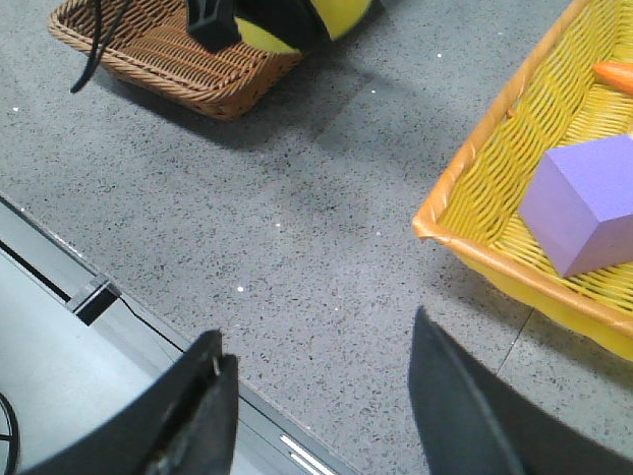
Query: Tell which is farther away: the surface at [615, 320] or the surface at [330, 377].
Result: The surface at [330, 377].
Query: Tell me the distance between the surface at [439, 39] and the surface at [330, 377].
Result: ~0.380 m.
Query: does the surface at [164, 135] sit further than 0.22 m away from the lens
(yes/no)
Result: Yes.
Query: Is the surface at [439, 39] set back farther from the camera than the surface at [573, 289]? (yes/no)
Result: Yes.
